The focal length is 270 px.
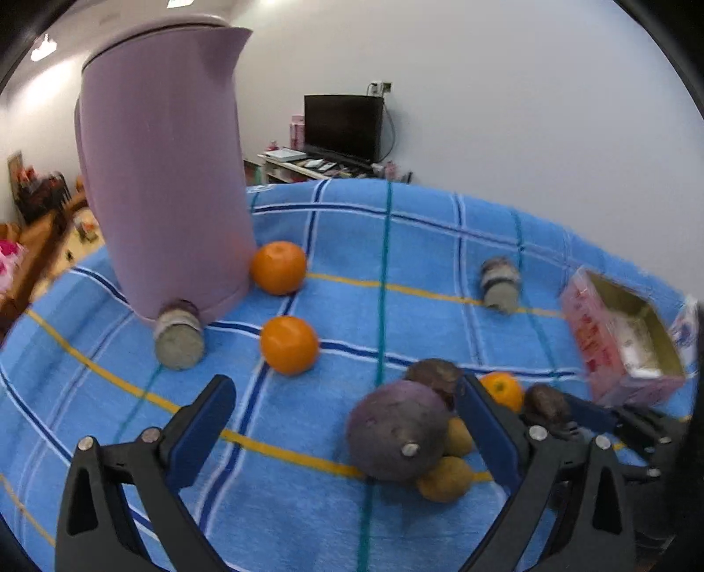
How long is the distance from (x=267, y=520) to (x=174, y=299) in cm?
16.0

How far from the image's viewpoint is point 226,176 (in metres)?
0.16

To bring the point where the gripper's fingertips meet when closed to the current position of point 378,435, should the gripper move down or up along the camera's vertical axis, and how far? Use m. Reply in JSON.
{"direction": "down", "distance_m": 0.018}

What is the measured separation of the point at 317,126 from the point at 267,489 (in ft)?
6.97

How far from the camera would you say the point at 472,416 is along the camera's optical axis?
8.9 cm

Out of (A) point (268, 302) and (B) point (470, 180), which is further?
(B) point (470, 180)

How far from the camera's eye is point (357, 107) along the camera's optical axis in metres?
1.36

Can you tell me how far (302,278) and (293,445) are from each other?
5.40 inches

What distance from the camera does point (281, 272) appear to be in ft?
0.69

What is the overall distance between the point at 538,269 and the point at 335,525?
312 millimetres

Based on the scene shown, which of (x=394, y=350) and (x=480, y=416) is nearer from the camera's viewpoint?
(x=480, y=416)

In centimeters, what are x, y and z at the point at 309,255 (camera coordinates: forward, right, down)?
(26.3, -3.4, -4.6)

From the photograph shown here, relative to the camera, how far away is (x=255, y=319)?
203 mm

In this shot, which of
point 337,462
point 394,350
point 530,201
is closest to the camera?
point 337,462

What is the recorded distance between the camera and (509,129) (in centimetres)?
91.0

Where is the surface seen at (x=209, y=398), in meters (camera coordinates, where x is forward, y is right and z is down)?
(0.085, -0.049, 0.036)

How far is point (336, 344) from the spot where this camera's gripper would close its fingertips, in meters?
0.06

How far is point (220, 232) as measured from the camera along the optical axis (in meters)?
0.18

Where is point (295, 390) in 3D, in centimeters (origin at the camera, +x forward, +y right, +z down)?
(15.9, -3.0, 5.6)

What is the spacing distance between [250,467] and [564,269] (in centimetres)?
36.7

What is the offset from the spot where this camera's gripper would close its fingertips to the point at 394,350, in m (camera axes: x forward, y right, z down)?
(0.054, 0.036, 0.000)

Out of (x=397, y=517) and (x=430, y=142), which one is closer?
(x=397, y=517)

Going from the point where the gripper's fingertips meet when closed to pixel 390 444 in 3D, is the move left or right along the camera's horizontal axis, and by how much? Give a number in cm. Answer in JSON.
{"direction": "right", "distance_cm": 1.8}

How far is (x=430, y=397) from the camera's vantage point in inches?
4.19

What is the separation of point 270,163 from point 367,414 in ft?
7.71

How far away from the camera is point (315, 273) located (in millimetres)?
249

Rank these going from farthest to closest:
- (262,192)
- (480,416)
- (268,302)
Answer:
(262,192), (268,302), (480,416)
